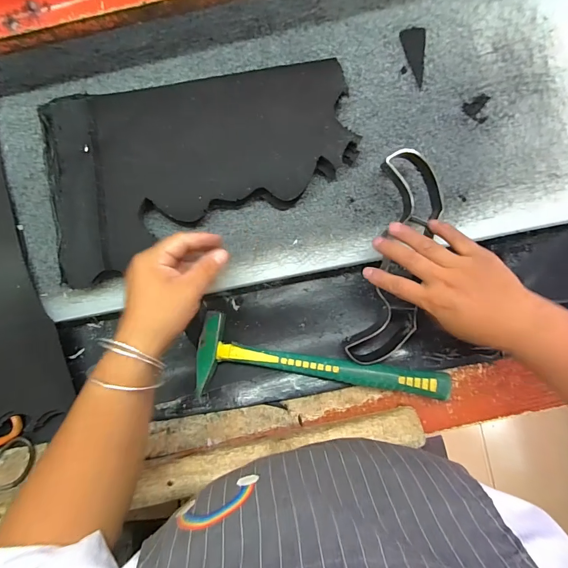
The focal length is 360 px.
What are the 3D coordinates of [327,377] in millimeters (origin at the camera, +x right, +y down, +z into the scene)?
(51, 112, 431)

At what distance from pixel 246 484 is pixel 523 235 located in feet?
1.44

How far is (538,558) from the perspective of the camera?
0.20 meters

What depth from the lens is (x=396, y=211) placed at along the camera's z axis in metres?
0.44

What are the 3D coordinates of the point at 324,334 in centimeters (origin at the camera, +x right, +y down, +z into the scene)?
(5.2, 6.5, 46.5)

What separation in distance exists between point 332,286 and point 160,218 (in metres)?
0.23

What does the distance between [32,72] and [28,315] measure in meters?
0.31

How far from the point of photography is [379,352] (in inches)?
16.72

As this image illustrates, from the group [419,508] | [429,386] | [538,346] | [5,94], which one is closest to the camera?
[419,508]

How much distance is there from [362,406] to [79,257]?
0.38m

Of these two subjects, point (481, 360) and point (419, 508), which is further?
point (481, 360)

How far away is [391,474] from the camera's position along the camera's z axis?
0.27 metres

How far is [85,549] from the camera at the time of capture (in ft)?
0.89

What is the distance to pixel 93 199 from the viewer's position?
0.42 meters

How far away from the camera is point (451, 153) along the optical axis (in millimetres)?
440

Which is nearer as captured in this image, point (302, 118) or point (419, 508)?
point (419, 508)

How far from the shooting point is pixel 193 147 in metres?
0.43

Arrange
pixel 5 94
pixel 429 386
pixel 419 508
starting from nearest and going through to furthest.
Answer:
1. pixel 419 508
2. pixel 429 386
3. pixel 5 94

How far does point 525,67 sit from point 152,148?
452 millimetres

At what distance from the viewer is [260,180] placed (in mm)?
422

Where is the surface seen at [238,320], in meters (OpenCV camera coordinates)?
(-0.058, 0.047, 0.471)

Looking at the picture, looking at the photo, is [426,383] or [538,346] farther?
[426,383]

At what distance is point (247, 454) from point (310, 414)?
8.9cm
